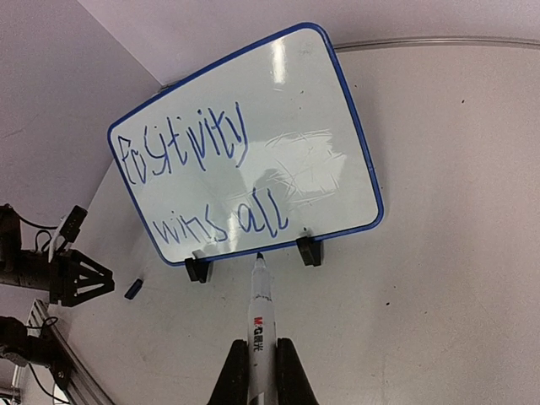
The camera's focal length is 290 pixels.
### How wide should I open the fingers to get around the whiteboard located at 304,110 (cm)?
20.8cm.

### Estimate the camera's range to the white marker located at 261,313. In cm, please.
10.1cm.

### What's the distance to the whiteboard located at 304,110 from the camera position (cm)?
25.3cm.

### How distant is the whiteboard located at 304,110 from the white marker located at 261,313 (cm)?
20.1cm.

